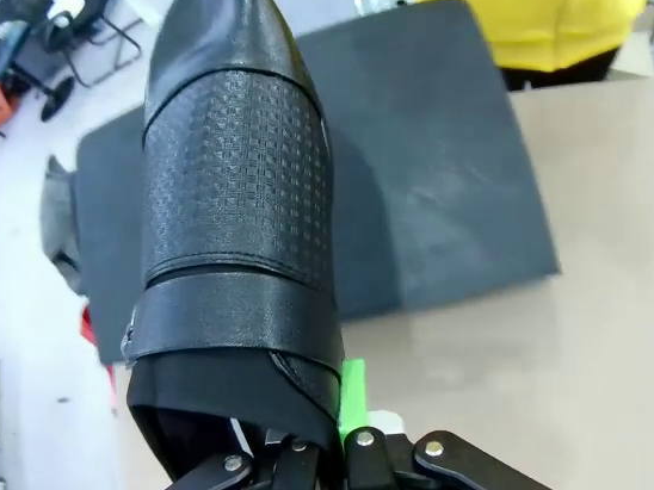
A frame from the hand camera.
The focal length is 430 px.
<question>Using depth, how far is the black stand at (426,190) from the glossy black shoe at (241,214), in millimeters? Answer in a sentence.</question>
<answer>I get 233 mm.</answer>
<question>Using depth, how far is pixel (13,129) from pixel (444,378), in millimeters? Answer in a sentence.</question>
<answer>I get 3489 mm.</answer>
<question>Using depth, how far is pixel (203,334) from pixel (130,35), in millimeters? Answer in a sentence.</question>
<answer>I get 2893 mm.</answer>
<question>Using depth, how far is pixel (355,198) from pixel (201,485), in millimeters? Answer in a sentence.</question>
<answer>I get 273 mm.</answer>
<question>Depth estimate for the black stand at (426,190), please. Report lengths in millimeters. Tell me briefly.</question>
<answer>Approximately 324 mm.</answer>
